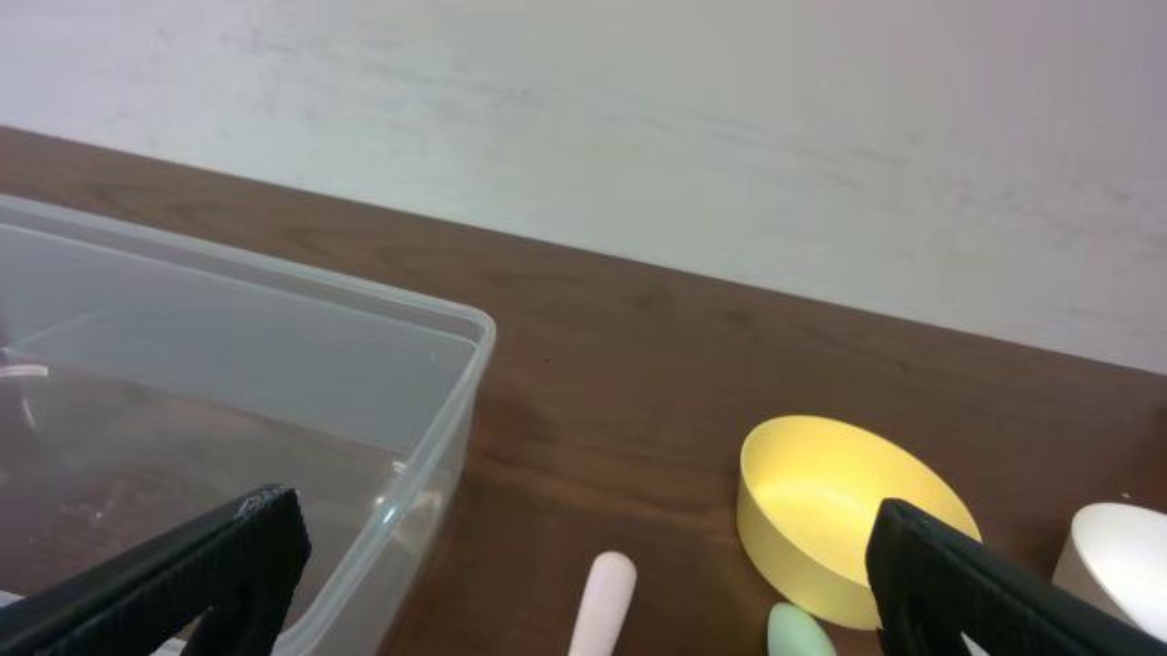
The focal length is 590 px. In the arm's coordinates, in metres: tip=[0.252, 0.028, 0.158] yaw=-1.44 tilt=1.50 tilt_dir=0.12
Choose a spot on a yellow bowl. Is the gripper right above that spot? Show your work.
Yellow bowl: at (825, 467)
Spot straight below the gripper: below the picture
Offset right in the picture ≈ 0.169 m
Offset up in the picture ≈ 0.209 m
Picture right, in the arm's axes = (cos(yaw), sin(yaw)) = (cos(-1.44), sin(-1.44)) = (0.130, -0.991)
Picture up, in the arm's axes = (-sin(yaw), cos(yaw)) = (0.991, 0.130)
Move = offset right · picture right + offset up · picture up = 0.169 · (0.130, -0.991) + 0.209 · (0.991, 0.130) = (0.229, -0.140) m
New position = tip + move = (0.252, 0.028) + (0.229, -0.140) = (0.481, -0.112) m
Distance to move = √(0.229² + (-0.140)²) = 0.268 m
Lined up (within 0.02 m)? 0.268 ≥ 0.02, so no
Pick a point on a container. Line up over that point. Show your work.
Container: at (221, 370)
Spot straight below the gripper: below the picture
Offset right in the picture ≈ -0.186 m
Offset up in the picture ≈ 0.205 m
Picture right, in the arm's axes = (cos(yaw), sin(yaw)) = (cos(-1.44), sin(-1.44)) = (0.130, -0.991)
Picture up, in the arm's axes = (-sin(yaw), cos(yaw)) = (0.991, 0.130)
Move = offset right · picture right + offset up · picture up = -0.186 · (0.130, -0.991) + 0.205 · (0.991, 0.130) = (0.179, 0.211) m
New position = tip + move = (0.252, 0.028) + (0.179, 0.211) = (0.431, 0.239) m
Distance to move = √(0.179² + 0.211²) = 0.277 m
Lined up to begin with (within 0.02 m)? 0.277 ≥ 0.02, so no
